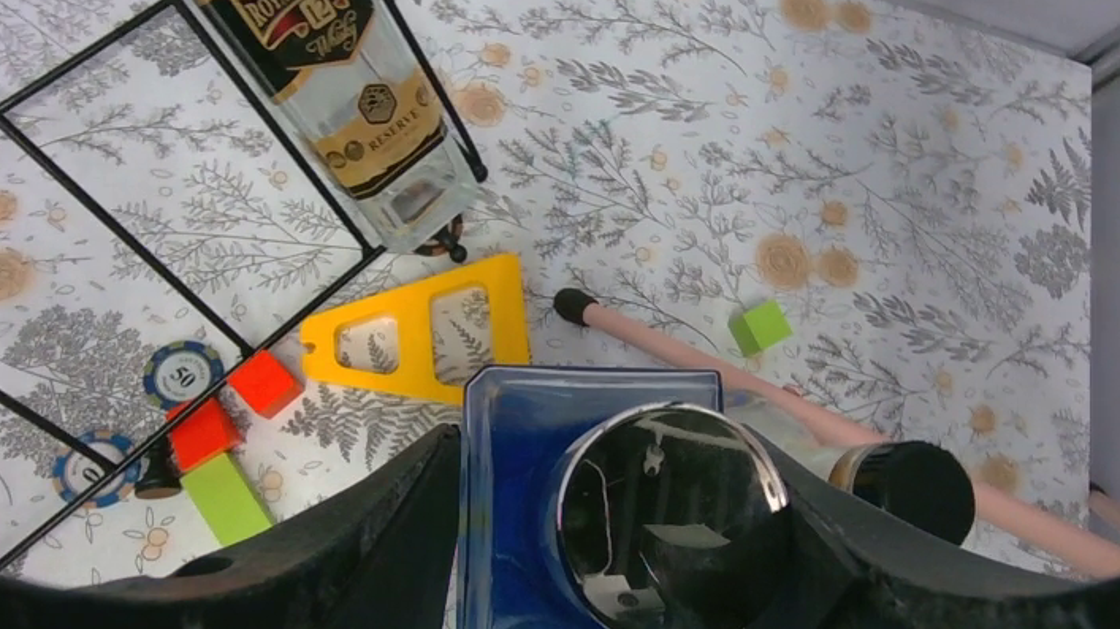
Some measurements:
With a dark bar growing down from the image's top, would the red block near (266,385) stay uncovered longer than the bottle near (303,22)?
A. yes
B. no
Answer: A
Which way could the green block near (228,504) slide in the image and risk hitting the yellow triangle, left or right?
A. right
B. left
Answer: A
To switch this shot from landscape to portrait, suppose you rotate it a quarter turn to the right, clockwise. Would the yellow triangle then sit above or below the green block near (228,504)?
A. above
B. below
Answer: B
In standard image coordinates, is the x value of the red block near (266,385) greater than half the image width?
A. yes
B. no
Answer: B
